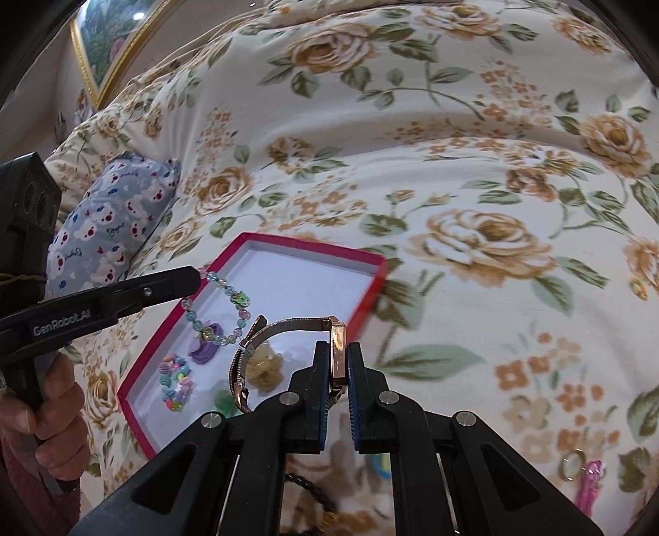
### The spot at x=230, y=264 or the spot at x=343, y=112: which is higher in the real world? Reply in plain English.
The spot at x=343, y=112 is higher.

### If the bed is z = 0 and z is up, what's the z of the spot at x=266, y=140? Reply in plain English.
It's 9.2cm up.

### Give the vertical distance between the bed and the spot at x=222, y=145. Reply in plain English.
Its height is 12.3cm.

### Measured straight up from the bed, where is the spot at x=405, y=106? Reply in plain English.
It's 8.7cm up.

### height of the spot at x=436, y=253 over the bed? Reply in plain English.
Its height is 0.0cm.

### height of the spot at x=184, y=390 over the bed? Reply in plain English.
Its height is 1.5cm.

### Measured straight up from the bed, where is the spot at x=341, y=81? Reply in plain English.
It's 15.8cm up.

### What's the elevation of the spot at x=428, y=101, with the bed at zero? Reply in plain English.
It's 9.1cm up.

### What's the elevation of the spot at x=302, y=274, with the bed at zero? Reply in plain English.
Its height is 0.0cm.

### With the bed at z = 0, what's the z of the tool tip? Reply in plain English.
The drop is 7.4cm.

